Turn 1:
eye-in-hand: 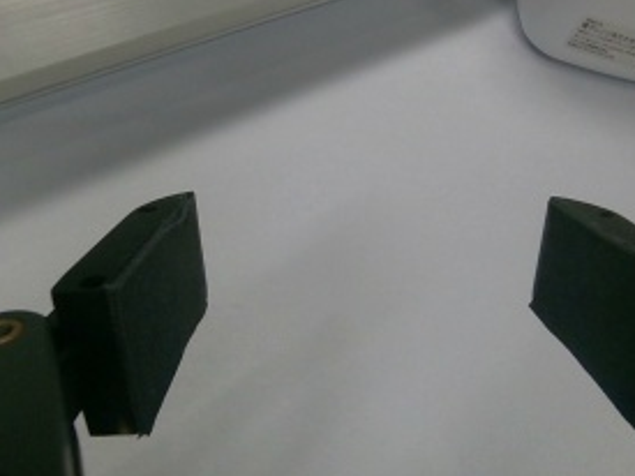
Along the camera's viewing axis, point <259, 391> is 16.1 cm out.
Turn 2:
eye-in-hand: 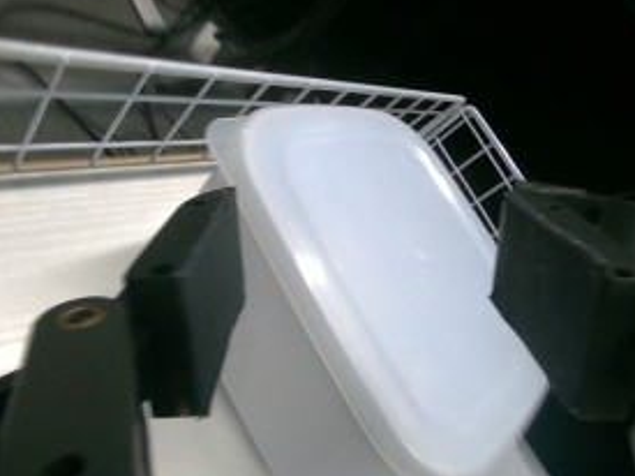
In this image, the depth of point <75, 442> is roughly 5.4 cm.
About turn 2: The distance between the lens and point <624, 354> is 7.9 cm.
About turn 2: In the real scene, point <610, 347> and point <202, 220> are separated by 7.7 cm, point to point.
